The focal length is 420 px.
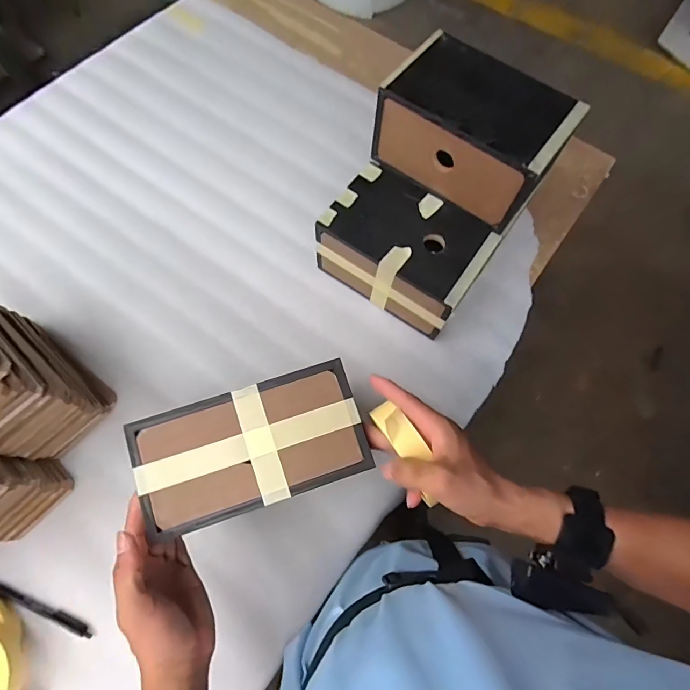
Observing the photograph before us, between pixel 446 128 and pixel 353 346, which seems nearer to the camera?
pixel 446 128

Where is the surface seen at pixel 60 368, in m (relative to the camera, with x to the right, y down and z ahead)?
(-0.351, 0.029, 0.524)

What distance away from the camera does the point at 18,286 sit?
1.991 feet

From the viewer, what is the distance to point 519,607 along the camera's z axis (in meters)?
0.313

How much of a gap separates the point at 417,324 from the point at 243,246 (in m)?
0.298

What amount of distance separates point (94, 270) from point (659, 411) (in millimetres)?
1667

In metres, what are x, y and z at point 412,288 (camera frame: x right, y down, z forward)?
(0.089, -0.074, 0.556)

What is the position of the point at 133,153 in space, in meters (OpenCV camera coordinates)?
(-0.362, -0.328, 0.725)

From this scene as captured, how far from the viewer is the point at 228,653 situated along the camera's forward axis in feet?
1.510

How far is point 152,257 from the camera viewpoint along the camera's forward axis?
0.639 metres

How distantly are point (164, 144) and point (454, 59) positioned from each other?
506 mm

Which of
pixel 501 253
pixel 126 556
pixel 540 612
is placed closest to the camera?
pixel 540 612

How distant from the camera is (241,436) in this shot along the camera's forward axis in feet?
1.304

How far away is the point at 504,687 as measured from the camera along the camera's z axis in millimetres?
232

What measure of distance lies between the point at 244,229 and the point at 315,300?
17.1 cm

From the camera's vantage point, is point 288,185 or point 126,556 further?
point 288,185

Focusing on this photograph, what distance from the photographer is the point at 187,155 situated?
742mm

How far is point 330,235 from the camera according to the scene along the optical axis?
0.567 m

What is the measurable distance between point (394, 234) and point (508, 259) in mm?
206

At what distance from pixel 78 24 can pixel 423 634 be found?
2506mm

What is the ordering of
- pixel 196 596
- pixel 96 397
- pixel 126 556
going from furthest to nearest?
pixel 96 397 → pixel 196 596 → pixel 126 556

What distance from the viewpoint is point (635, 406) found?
141.1 centimetres
